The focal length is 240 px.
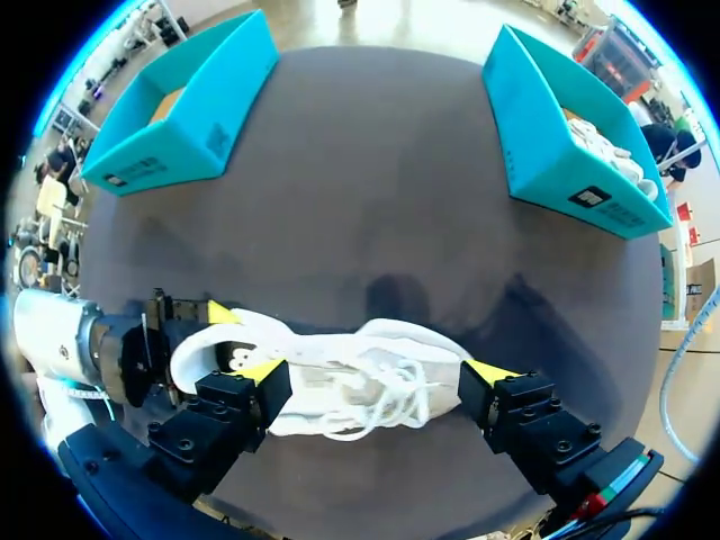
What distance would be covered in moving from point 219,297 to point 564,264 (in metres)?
0.479

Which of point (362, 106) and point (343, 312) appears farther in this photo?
point (362, 106)

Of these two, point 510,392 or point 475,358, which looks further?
point 475,358

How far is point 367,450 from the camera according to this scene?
0.241 metres

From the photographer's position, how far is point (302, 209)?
26.6 centimetres

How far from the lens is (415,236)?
0.267 metres

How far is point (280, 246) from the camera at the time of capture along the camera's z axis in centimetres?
26.2

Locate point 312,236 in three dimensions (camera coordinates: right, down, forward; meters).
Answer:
(-0.073, -0.046, 0.264)

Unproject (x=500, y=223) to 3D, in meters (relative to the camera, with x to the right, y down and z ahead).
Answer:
(0.160, -0.069, 0.272)

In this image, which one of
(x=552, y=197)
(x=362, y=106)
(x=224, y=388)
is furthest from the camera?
(x=362, y=106)

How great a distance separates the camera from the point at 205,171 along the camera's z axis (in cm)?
24.7

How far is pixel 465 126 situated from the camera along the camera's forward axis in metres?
0.285

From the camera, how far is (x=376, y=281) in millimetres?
261

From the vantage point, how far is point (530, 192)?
25.0cm

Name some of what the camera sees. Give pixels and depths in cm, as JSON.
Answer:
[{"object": "shoe", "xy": [350, 388], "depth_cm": 16.3}]

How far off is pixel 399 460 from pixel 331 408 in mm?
170

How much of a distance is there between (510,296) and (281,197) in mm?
311

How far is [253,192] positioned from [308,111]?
0.149 m
